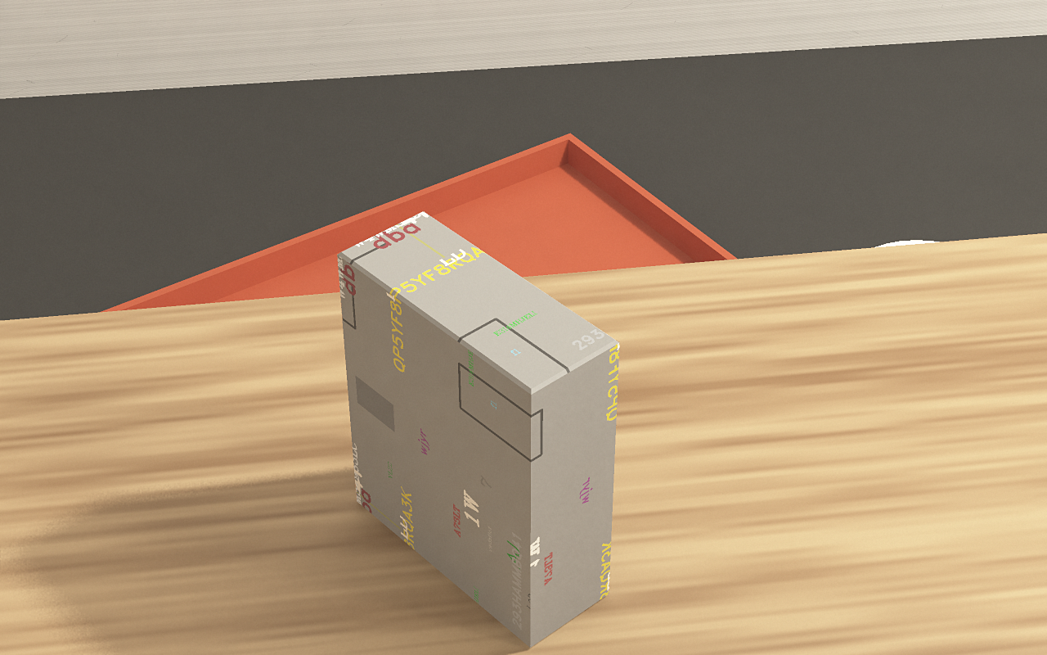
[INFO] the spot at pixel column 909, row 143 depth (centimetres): 110.9
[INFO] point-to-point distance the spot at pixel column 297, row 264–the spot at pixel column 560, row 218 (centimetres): 15.5
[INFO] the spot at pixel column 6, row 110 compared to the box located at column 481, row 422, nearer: box located at column 481, row 422
